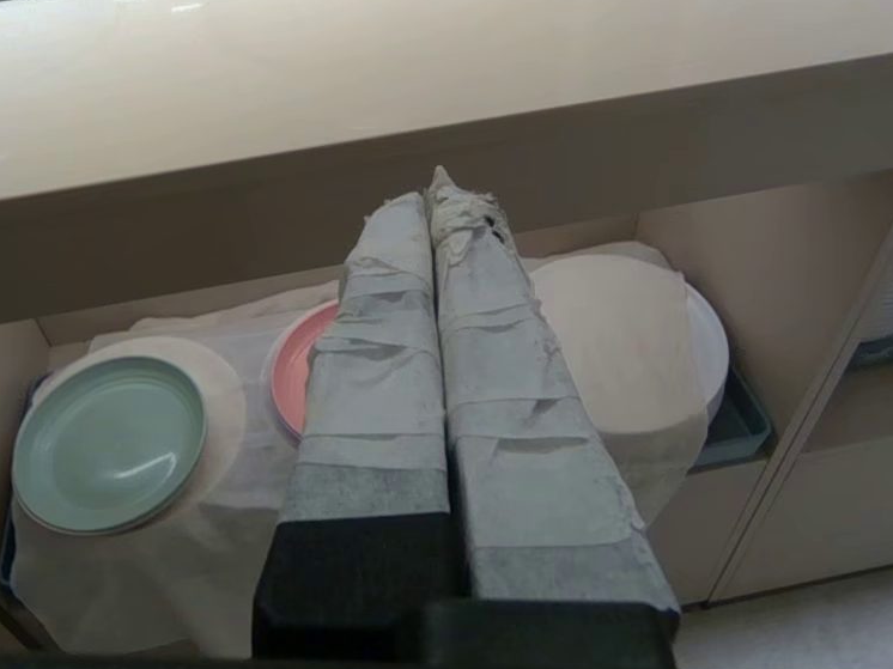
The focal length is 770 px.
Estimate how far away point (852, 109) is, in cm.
46.7
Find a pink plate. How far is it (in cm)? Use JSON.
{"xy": [285, 360], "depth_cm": 80.3}
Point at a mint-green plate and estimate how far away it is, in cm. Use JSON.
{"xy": [115, 426], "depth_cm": 76.7}
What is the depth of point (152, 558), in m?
0.707
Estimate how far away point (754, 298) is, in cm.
76.4
